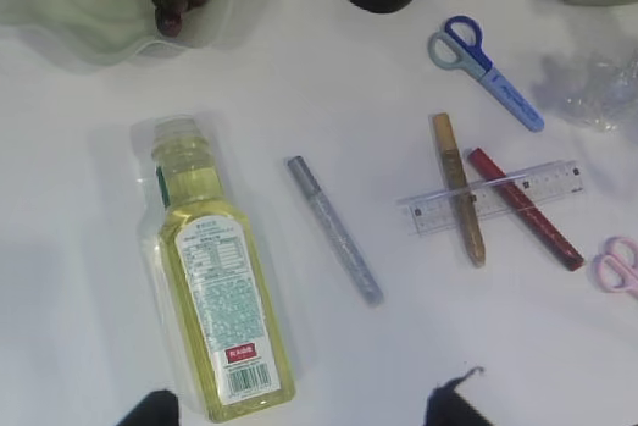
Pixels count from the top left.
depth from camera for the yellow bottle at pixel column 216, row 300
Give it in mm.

about 374 millimeters

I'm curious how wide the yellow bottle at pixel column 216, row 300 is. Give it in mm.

about 59 millimeters

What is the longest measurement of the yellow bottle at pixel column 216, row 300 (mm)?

about 201 millimeters

